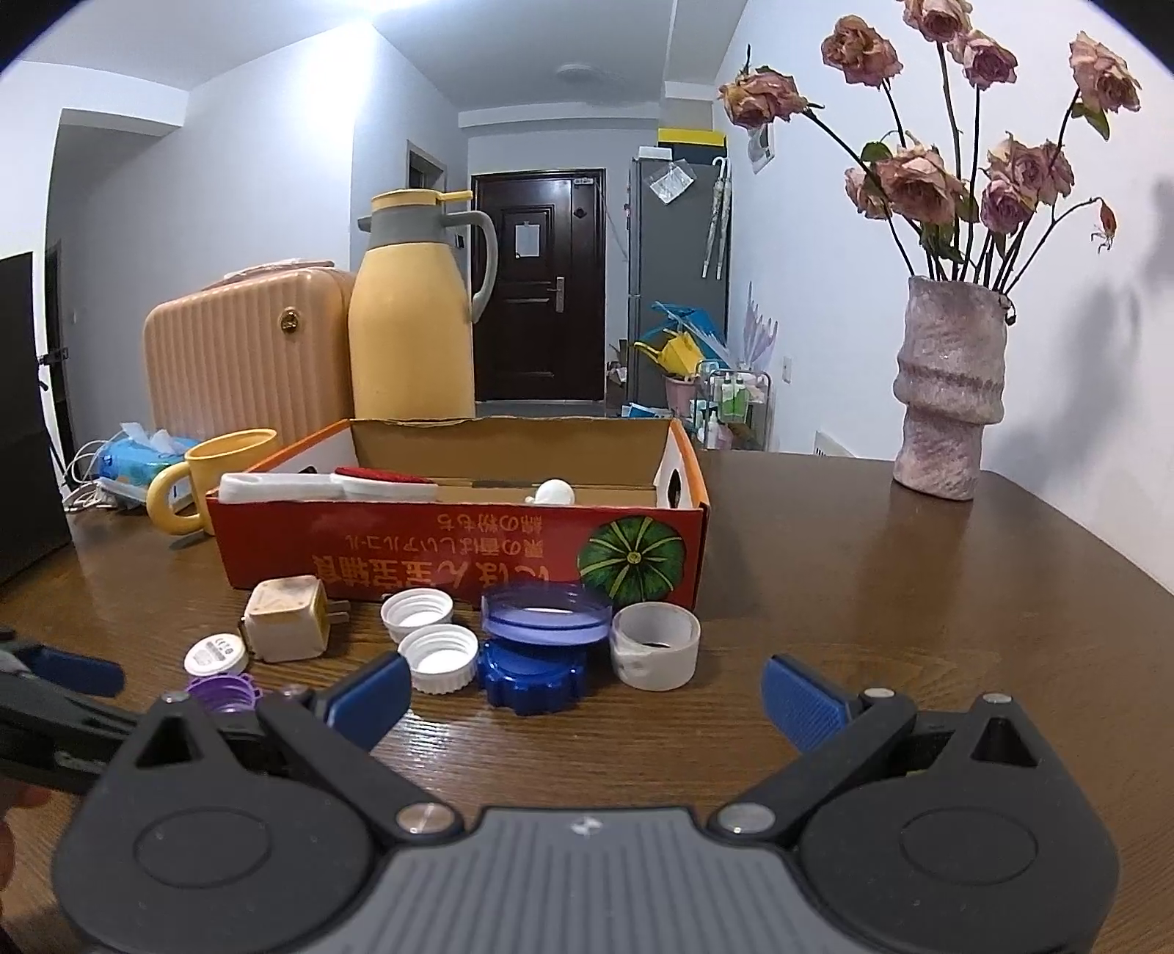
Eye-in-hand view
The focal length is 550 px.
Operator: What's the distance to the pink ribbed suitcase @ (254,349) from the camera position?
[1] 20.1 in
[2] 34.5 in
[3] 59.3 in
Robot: 1
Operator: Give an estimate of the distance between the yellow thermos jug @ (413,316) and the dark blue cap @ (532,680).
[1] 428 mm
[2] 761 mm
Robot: 1
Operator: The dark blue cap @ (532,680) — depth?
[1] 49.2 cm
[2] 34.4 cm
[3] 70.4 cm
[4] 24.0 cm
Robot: 4
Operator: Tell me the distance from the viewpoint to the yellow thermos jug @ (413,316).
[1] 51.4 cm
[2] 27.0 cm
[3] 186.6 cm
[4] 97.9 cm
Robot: 1
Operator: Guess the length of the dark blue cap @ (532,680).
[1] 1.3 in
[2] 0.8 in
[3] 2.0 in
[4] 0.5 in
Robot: 3
